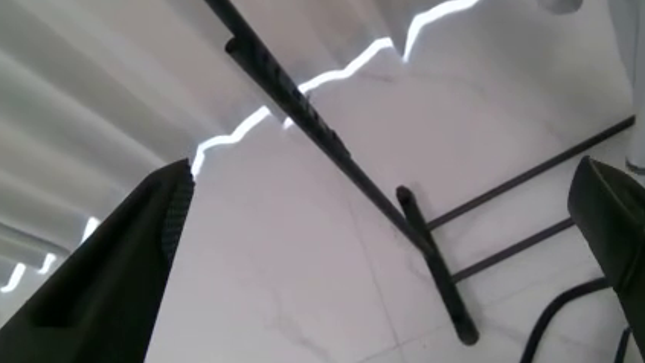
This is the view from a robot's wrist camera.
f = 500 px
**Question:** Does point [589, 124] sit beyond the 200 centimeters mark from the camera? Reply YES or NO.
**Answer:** NO

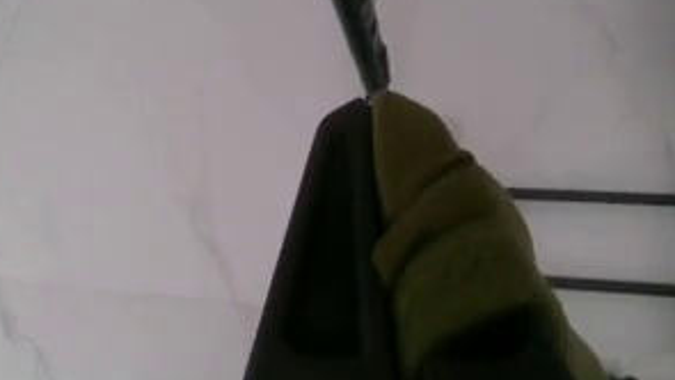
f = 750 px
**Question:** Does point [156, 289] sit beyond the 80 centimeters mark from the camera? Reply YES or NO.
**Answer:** YES

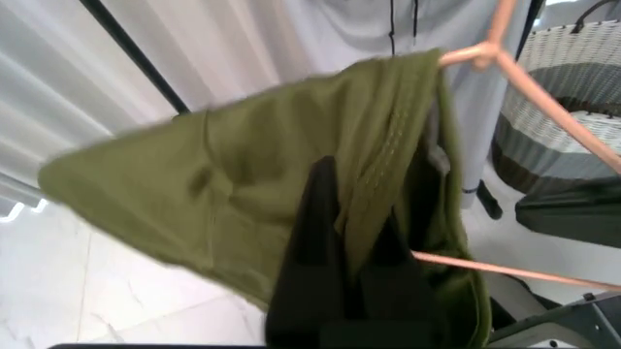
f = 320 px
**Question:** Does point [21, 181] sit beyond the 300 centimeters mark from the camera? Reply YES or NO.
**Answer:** NO

